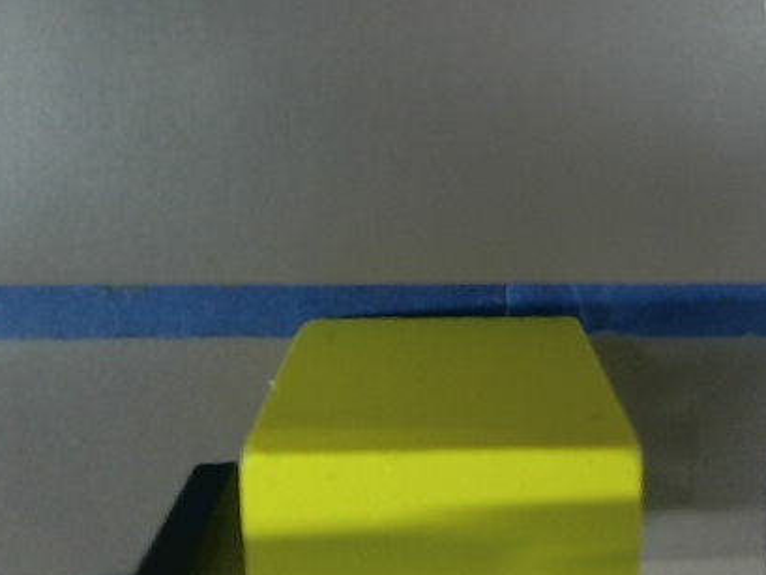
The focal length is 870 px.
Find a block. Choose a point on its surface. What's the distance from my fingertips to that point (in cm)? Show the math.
Where the fingertips would meet: at (499, 477), depth ≈ 16.0 cm
Block: at (441, 463), depth ≈ 10.8 cm
Ahead = object depth - fingertip depth = 10.8 - 16.0 = -5.2 cm
Right of the fingertips ≈ -1.1 cm
Down from the fingertips ≈ -2.1 cm
Straight-line distance = √(ahead² + right² + down²) = √((-5.2)² + (-1.1)² + (-2.1)²) = 5.7 cm
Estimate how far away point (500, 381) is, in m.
0.128
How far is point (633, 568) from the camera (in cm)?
10.9
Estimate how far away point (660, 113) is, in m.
0.152
